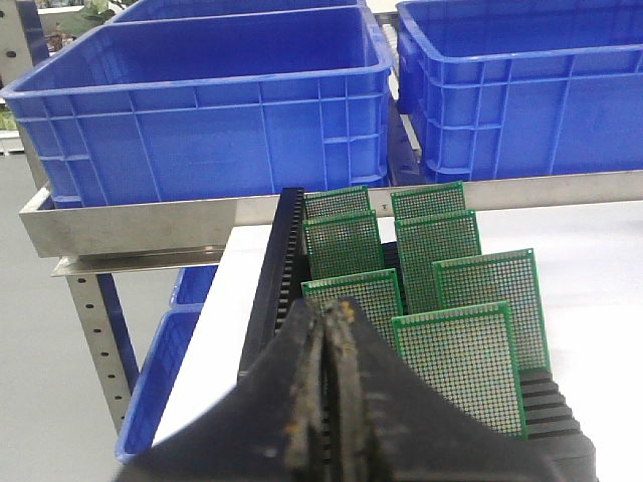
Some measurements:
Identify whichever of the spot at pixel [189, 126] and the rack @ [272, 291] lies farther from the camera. the spot at pixel [189, 126]
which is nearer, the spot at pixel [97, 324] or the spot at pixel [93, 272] the spot at pixel [93, 272]
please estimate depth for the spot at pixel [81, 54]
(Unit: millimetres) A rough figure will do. 682 millimetres
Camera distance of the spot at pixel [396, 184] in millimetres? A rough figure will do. 599 millimetres
